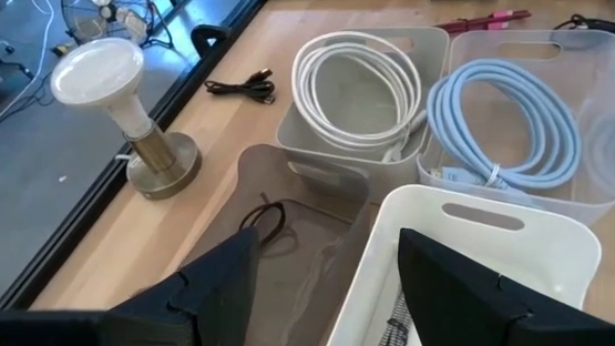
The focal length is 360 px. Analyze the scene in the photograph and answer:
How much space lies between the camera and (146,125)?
0.411 meters

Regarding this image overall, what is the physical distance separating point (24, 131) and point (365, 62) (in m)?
2.755

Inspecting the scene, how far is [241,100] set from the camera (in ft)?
1.765

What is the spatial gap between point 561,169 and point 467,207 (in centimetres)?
11.5

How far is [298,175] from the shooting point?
364 mm

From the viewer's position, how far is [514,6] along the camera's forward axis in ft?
1.690

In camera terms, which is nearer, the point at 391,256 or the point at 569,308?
the point at 569,308

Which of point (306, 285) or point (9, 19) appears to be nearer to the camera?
point (306, 285)

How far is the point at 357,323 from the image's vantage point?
274 mm

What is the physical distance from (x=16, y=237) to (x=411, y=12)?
2.093 m

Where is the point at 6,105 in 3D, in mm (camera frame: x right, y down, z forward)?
(-2262, -504, 2585)

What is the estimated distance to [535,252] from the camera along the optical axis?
272 mm

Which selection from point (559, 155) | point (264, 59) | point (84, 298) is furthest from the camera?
point (264, 59)

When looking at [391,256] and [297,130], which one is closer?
[391,256]

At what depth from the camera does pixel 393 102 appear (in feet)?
1.459

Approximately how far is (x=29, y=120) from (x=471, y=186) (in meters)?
2.988

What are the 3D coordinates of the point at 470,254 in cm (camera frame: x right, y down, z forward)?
(13.9, 7.0, 31.0)

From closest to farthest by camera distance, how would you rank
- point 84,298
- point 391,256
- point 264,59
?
point 391,256 < point 84,298 < point 264,59

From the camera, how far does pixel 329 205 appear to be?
0.379 metres

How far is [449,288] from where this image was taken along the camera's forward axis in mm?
77

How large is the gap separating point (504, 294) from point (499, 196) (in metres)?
0.260

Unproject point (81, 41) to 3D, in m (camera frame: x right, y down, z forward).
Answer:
(-1.525, -0.885, 2.356)
